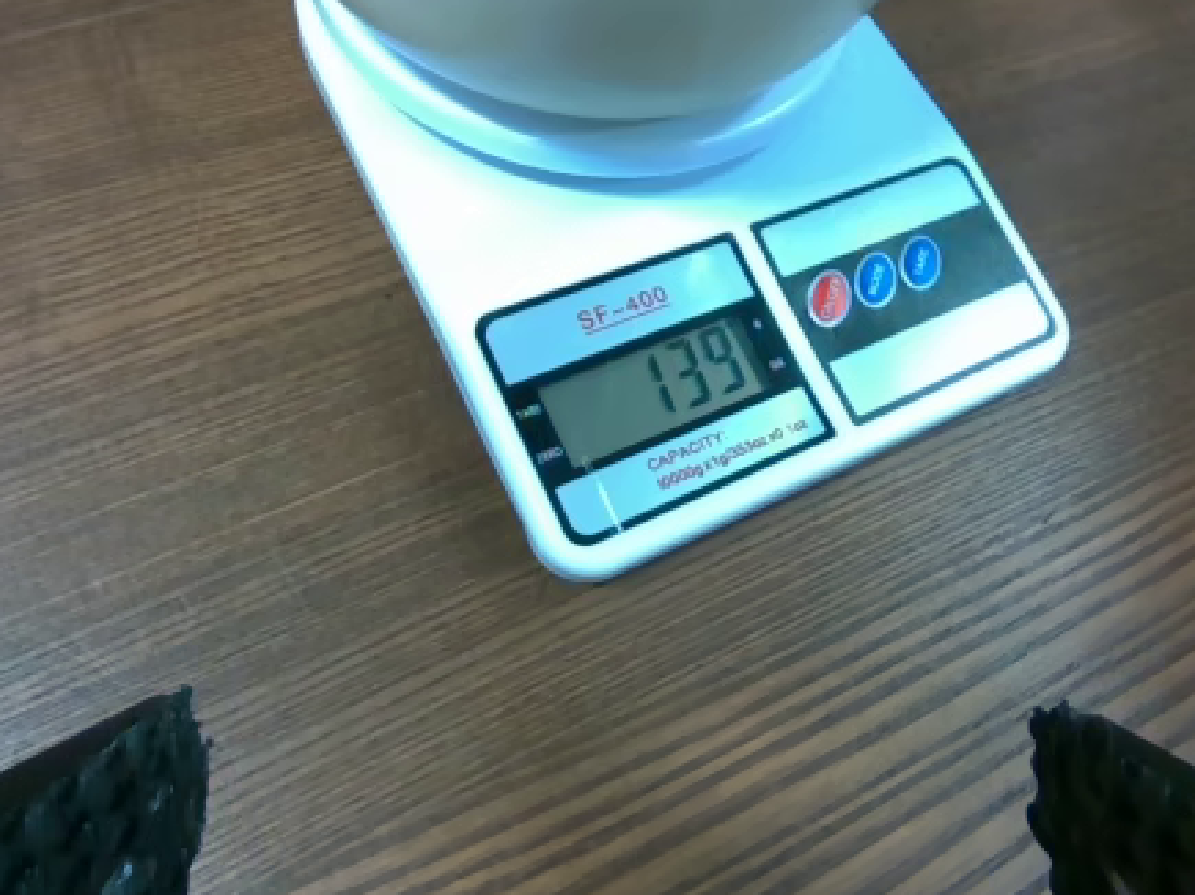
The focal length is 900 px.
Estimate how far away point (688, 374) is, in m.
0.203
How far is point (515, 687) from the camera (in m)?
0.188
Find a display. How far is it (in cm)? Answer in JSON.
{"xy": [671, 382], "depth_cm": 20.1}
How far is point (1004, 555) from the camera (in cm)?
22.2
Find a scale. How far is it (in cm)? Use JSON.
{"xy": [732, 289], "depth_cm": 21.1}
